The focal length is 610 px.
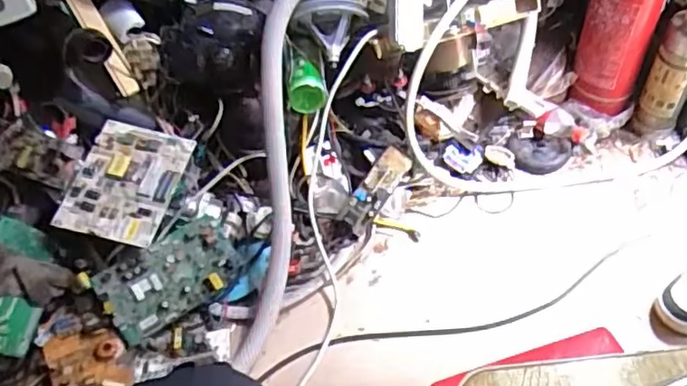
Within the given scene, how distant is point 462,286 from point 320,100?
1.393ft

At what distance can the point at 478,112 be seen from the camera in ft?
4.10

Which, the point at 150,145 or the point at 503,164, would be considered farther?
the point at 503,164

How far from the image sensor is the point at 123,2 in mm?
1067

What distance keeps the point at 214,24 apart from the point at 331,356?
0.59 metres

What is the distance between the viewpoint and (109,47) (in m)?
1.00

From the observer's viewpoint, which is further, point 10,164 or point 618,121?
point 618,121

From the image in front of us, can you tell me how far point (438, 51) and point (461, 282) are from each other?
0.43 metres

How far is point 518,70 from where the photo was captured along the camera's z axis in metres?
1.17

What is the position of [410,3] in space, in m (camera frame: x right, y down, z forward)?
(0.121, -0.342, 1.081)

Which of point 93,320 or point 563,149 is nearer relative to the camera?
point 93,320

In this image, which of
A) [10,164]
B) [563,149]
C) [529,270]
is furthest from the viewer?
[563,149]

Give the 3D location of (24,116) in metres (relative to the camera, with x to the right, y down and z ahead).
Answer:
(-0.500, -0.124, 1.041)

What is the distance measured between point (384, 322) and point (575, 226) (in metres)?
0.43

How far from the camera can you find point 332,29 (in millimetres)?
1123

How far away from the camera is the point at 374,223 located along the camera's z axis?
3.855 ft

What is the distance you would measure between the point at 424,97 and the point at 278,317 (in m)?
0.50

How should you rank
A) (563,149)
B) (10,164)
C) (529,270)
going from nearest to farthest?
(10,164) < (529,270) < (563,149)

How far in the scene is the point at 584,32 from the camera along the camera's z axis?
4.023 ft

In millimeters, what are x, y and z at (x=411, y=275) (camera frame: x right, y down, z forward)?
(126, 150, 1128)

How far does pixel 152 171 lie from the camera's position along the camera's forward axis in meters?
1.04

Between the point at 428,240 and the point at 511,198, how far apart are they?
0.662 feet

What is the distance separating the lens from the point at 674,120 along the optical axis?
1275 mm
